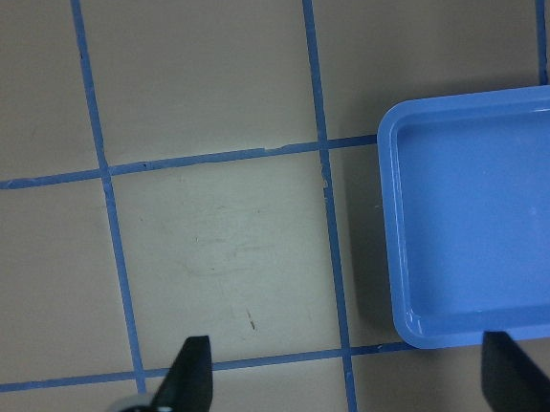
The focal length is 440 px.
Question: Ignoring left-right and up-down, how far ahead of the fingers along the gripper's pointing direction is the tray at 507,221?
Answer: About 13.0in.

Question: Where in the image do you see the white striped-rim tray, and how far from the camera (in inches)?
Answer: Not in frame.

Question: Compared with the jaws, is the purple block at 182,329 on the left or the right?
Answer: No purple block visible.

